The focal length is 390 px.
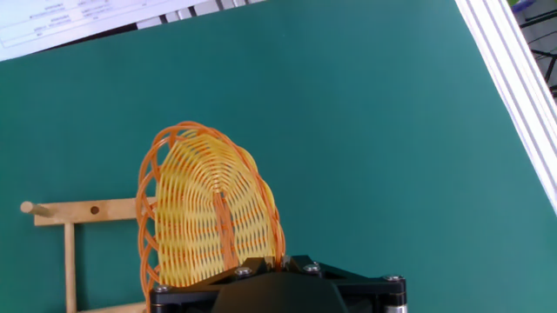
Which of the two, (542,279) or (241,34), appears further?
(542,279)

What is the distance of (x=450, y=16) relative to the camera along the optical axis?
0.678m

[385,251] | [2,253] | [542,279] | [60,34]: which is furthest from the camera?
[542,279]

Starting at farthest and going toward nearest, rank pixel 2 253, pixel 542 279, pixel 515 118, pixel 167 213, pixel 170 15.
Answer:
pixel 515 118 > pixel 542 279 > pixel 170 15 > pixel 2 253 > pixel 167 213

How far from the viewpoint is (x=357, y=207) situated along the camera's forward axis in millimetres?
549

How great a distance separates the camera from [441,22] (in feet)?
2.193

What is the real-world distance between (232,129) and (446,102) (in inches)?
14.15

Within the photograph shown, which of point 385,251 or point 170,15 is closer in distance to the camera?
point 170,15

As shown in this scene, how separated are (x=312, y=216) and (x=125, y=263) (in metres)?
0.233

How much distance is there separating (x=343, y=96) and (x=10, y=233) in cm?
44.0

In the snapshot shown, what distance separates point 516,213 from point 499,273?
106 mm

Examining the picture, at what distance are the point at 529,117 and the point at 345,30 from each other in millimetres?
386

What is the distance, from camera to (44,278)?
0.406m

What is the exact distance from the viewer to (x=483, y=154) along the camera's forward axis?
0.647 meters

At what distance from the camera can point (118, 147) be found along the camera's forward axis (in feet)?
1.495

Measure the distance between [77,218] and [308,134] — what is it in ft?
0.981

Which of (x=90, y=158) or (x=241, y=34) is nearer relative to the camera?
(x=90, y=158)

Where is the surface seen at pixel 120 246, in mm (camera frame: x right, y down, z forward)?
(-178, 94, 437)

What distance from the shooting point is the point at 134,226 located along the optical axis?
446 millimetres

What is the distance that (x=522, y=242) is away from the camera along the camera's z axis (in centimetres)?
64.2

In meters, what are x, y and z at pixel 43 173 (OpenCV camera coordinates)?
(-0.256, 0.012, 0.424)

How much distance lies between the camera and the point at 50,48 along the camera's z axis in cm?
45.3

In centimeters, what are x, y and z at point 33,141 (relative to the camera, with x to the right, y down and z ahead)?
(-26.9, -2.2, 42.7)
